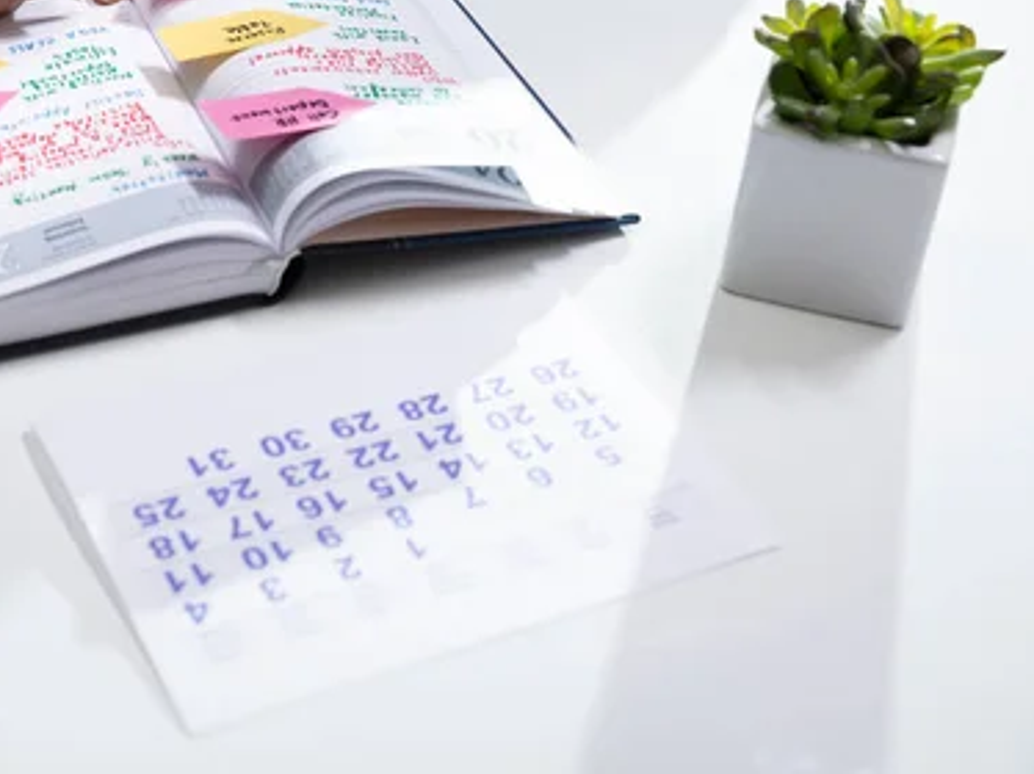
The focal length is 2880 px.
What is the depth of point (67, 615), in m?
0.906
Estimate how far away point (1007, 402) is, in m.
0.986
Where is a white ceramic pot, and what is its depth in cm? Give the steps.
Pixel: (833, 219)
Opposite edges: (731, 236), (938, 203)
Apparent span = √((938 - 731)² + (236 - 203)²) = 210 px
True span ≈ 7.3 cm
Distance from the camera = focal length · true span / apparent span = 2880 · 7.3 / 210 = 100.1 cm
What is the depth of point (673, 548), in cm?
92.6
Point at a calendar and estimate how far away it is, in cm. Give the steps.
Pixel: (382, 518)
Opposite edges: (89, 557), (714, 474)
Apparent span = √((714 - 89)² + (557 - 474)²) = 630 px
True span ≈ 20.5 cm
Distance from the camera = focal length · true span / apparent span = 2880 · 20.5 / 630 = 93.7 cm
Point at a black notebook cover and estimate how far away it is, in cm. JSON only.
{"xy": [164, 316], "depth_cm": 101.8}
